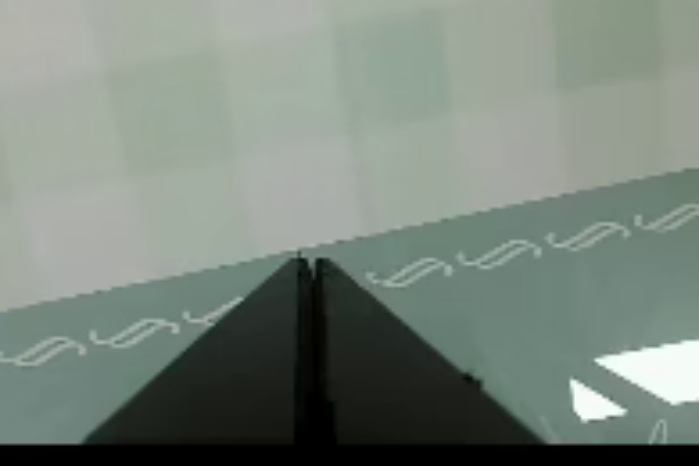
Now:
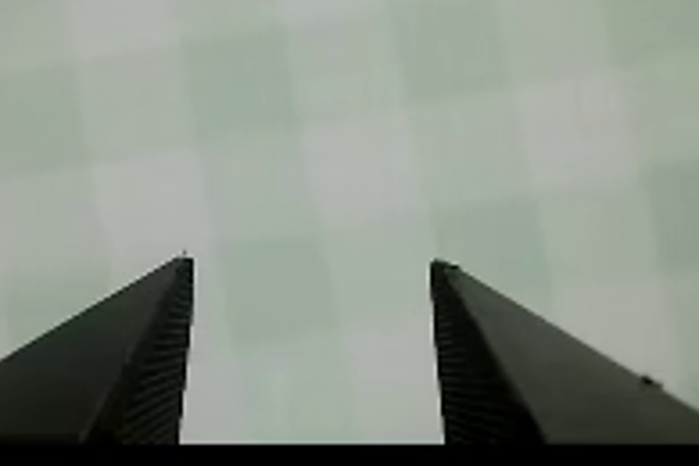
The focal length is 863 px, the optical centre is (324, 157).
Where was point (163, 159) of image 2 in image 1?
out of view
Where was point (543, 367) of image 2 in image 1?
on the gripper
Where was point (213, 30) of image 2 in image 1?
out of view
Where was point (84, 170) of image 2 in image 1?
out of view
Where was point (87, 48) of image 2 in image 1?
out of view
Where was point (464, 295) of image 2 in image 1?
on the gripper
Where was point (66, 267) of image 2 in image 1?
out of view
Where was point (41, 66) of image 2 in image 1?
out of view
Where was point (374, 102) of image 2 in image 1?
out of view
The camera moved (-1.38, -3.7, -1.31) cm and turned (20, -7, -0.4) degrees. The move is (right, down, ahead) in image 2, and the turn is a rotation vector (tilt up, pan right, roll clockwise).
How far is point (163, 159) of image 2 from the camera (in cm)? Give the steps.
In image 1: out of view, so can't triangulate
Depth by eye: about 32.0 cm
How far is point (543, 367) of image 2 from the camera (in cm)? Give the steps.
In image 1: it moves with the camera, so can't triangulate
Depth by eye: about 8.5 cm
